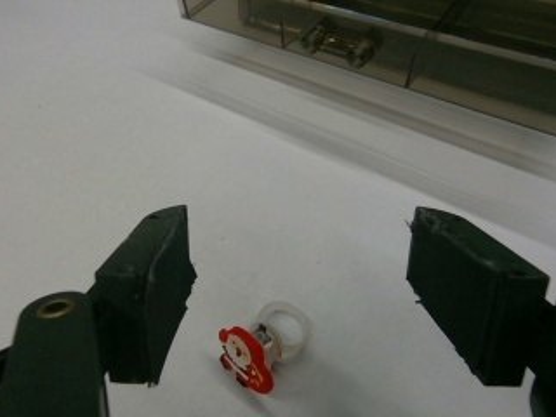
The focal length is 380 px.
Pick the farther one: the point at (x=287, y=70) or the point at (x=370, y=395).
point at (x=287, y=70)
Pick the farther one: the point at (x=244, y=113) or the point at (x=129, y=193).
point at (x=244, y=113)
Pick the farther one: the point at (x=252, y=124) or the point at (x=497, y=351).
point at (x=252, y=124)
Find the distance between the point at (x=242, y=143) and the point at (x=129, y=193). Answer in centimetres. Number only.
6.6
Can you tell how far the point at (x=242, y=143) is from the camera, in centimetres? Number only.
21.2
